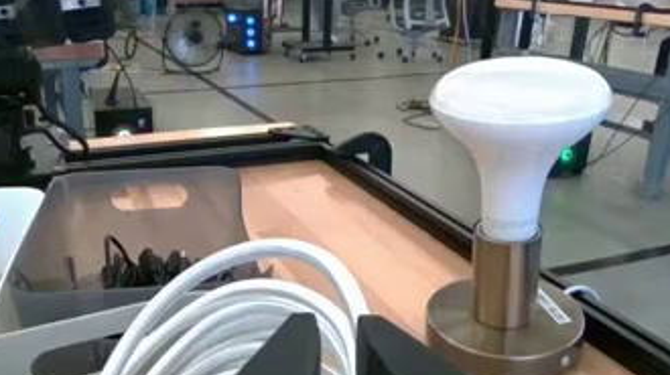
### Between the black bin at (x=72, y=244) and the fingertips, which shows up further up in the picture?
the black bin at (x=72, y=244)

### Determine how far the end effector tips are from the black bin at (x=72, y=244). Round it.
approx. 17 inches

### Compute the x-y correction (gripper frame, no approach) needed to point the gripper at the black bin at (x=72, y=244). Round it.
left by 7 inches / down by 5 inches

